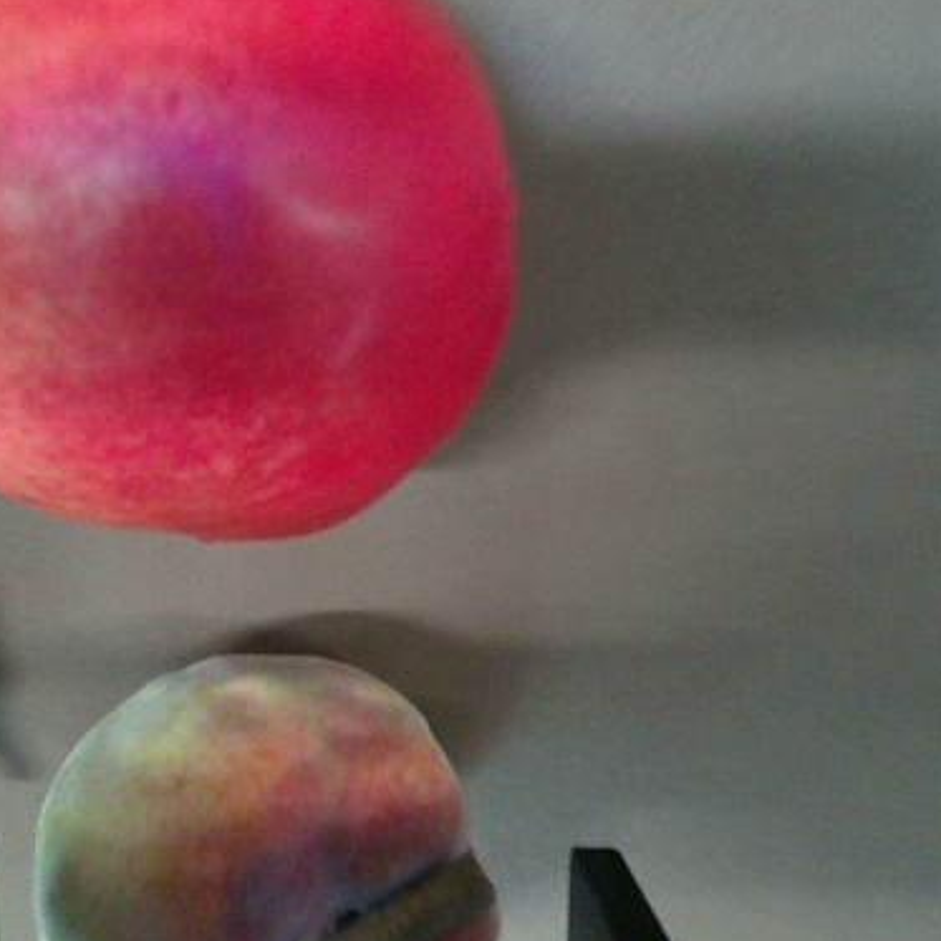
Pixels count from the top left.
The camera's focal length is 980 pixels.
For the TCP to aim directly at the peach at pixel 256,798, the required in-plane correction is 0.1 in to the left and 0.8 in up.
Relative to the camera, the round red apple at pixel 172,180 sits at a depth of 3.4 in.
Relative to where the gripper currently aims, the round red apple at pixel 172,180 lies 0.2 in to the left and 3.8 in up.
